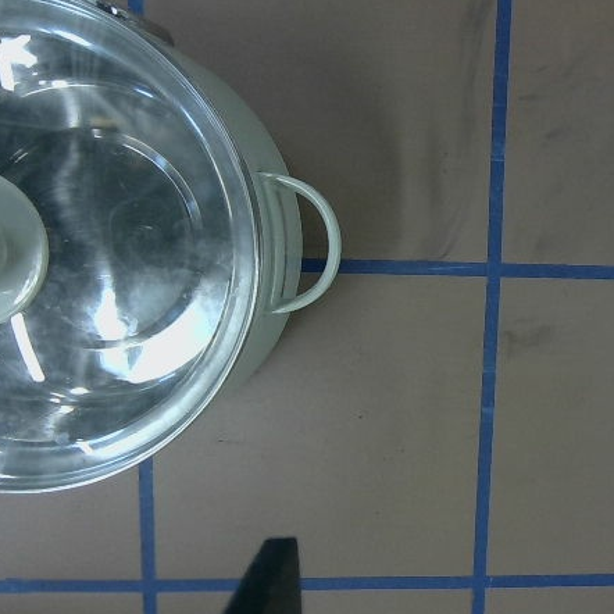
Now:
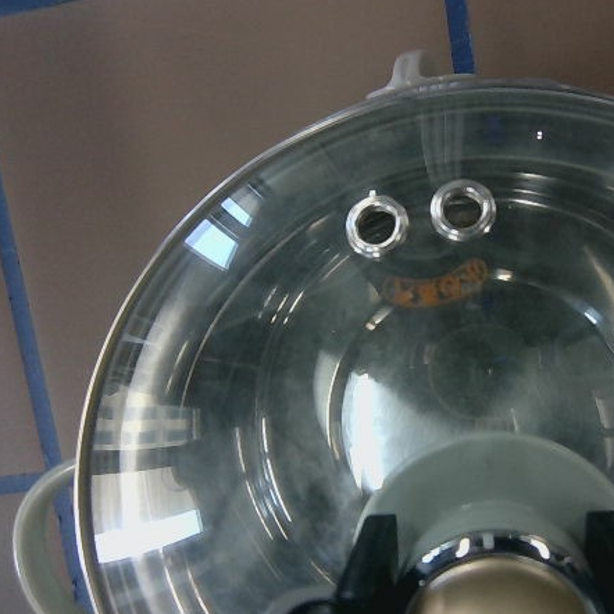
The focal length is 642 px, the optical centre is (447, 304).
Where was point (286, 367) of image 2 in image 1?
out of view
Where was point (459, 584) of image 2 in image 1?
out of view
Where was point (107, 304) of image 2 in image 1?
out of view
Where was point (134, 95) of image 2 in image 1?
out of view
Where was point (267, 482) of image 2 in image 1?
out of view
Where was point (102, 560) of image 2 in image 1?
out of view
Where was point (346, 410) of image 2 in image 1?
out of view
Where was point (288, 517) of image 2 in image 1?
out of view
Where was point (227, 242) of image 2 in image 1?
out of view
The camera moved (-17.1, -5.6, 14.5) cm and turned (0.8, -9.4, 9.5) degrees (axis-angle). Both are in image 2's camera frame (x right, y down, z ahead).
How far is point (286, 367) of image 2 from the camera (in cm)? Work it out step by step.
Same point in image 1: out of view, so can't triangulate
Depth by eye ≈ 26.1 cm
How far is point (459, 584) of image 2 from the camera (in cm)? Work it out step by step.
Same point in image 1: out of view, so can't triangulate
Depth by eye ≈ 13.0 cm
